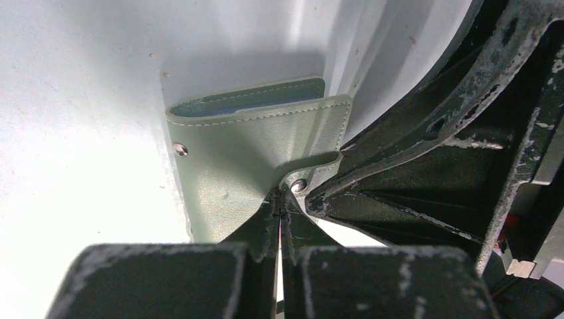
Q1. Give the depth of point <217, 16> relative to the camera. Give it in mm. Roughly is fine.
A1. 101 millimetres or so.

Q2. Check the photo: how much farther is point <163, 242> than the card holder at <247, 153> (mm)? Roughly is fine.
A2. Point <163, 242> is farther by 31 millimetres.

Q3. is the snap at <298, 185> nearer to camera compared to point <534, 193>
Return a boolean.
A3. false

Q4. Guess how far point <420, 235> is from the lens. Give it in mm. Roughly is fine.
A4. It's about 129 millimetres away.

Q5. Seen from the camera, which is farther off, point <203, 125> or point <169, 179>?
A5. Point <169, 179> is more distant.

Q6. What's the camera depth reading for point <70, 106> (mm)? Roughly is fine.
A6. The depth is 97 millimetres.

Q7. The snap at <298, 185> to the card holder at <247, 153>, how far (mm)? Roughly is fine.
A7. It's about 37 millimetres.

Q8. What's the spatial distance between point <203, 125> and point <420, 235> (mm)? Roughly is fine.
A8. Around 106 millimetres.

